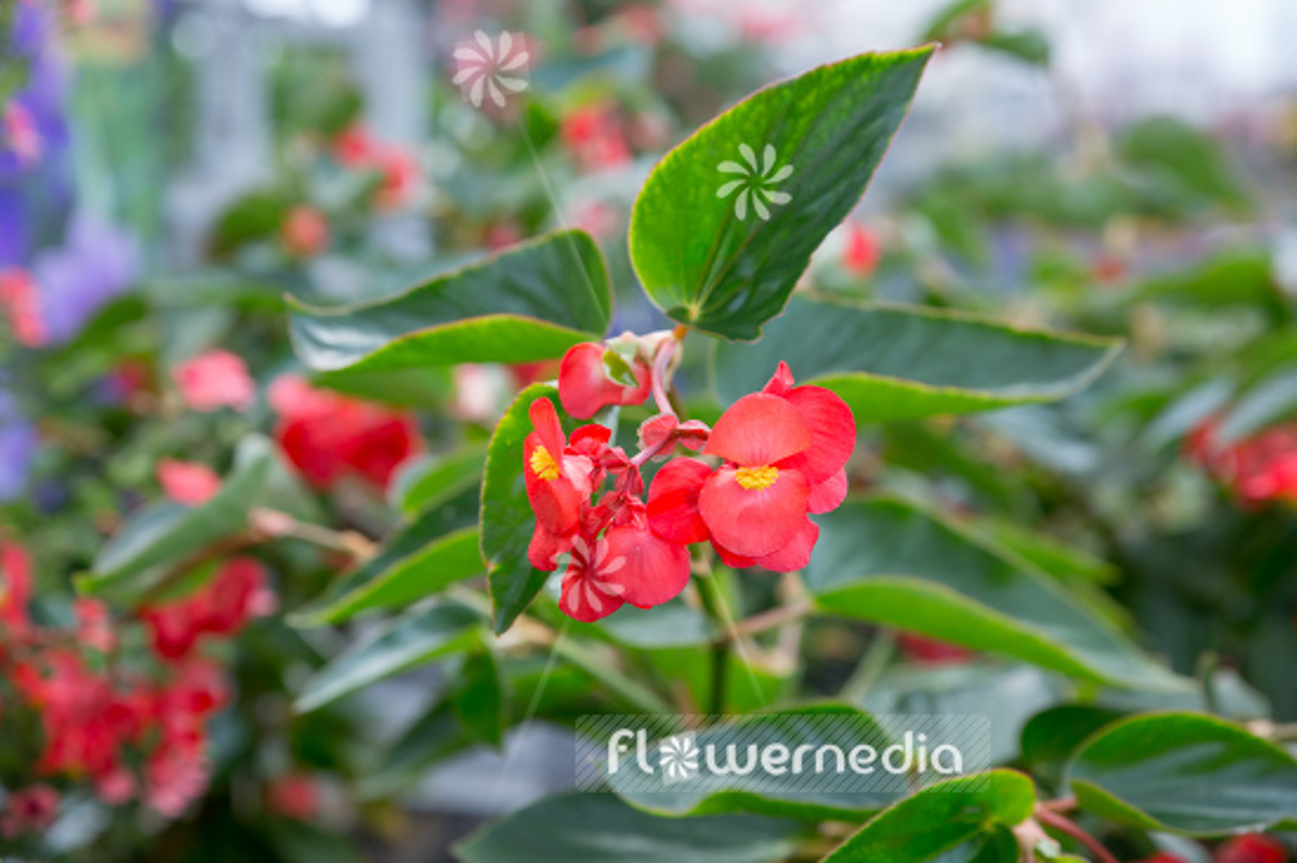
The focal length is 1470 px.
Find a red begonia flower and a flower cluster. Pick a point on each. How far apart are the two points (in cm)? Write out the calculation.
Red begonia flower: at (552, 472), depth ≈ 30.8 cm
Flower cluster: at (685, 493), depth ≈ 31.7 cm
Gap across the image ≈ 2.8 cm
Depth gap = 31.7 - 30.8 = 0.9 cm
Straight-line distance = √(gap across the image² + depth gap²) = √(2.8² + 0.9²) = 2.9 cm
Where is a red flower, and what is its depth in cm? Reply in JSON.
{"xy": [762, 477], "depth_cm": 31.2}
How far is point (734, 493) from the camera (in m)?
0.311
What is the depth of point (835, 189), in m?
0.335
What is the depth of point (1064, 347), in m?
0.435
